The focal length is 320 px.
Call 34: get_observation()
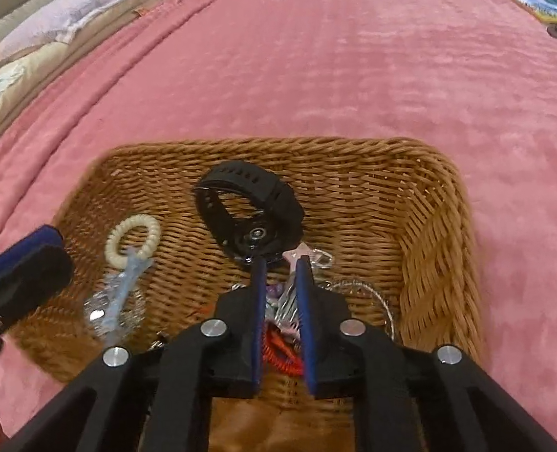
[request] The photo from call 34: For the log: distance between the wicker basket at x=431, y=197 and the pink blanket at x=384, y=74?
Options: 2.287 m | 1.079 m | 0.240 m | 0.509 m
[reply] 0.240 m
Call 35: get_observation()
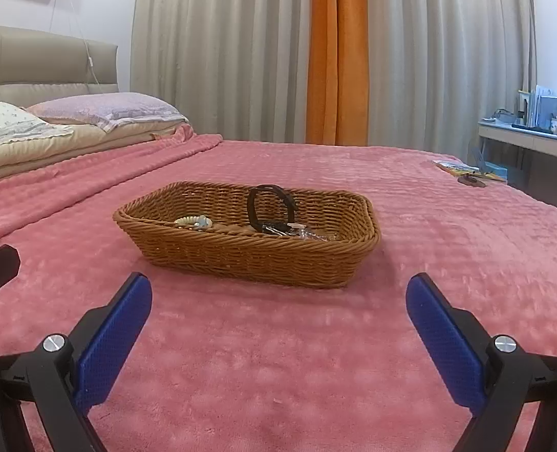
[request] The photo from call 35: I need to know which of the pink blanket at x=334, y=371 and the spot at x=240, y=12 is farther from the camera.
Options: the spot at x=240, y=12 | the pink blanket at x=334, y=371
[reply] the spot at x=240, y=12
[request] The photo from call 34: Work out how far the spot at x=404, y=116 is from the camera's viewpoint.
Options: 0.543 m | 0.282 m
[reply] 0.282 m
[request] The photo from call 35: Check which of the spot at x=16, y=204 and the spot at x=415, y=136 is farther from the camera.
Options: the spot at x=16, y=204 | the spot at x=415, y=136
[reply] the spot at x=415, y=136
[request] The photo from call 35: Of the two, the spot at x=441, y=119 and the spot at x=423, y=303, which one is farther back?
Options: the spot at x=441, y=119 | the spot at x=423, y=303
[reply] the spot at x=441, y=119
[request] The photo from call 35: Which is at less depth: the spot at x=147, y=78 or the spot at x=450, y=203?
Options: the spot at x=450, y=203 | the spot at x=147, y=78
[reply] the spot at x=450, y=203
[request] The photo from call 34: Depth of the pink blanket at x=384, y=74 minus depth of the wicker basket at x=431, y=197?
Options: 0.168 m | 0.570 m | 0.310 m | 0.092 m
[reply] 0.168 m
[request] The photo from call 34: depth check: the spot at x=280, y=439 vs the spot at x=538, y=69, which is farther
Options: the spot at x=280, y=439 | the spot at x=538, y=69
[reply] the spot at x=538, y=69
